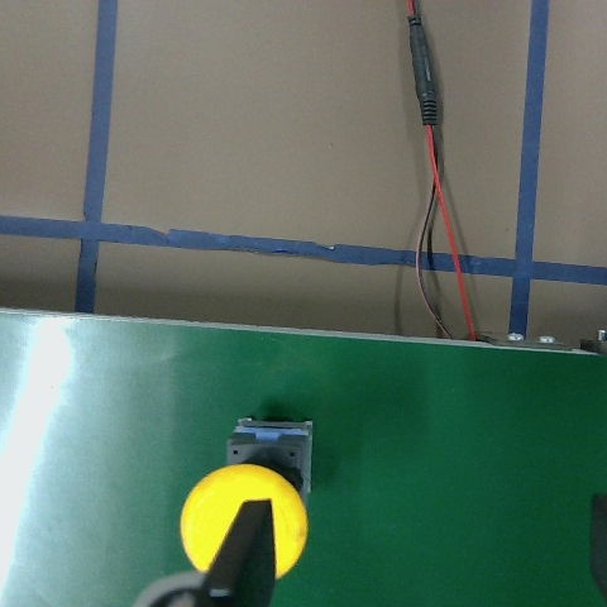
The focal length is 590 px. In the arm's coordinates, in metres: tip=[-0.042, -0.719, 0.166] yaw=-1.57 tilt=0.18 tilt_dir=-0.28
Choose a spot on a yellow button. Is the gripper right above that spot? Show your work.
Yellow button: pixel (213, 505)
Spot straight below the gripper: (403, 449)
Gap right in the image ≈ -0.069 m
Gap up in the image ≈ -0.007 m
Image right, in the arm's axes = (cos(yaw), sin(yaw)) = (cos(-1.57), sin(-1.57)) = (0.001, -1.000)
Image up, in the arm's axes = (-sin(yaw), cos(yaw)) = (1.000, 0.001)
Move = gap right * image right + gap up * image up = -0.069 * (0.001, -1.000) + (-0.007) * (1.000, 0.001) = (-0.007, 0.069) m
Goal = tip + move = (-0.042, -0.719) + (-0.007, 0.069) = (-0.049, -0.650) m
Length of the move = sqrt((-0.007)^2 + 0.069^2) = 0.069 m
Lined up (within 0.02 m)? 0.069 >= 0.02, so no
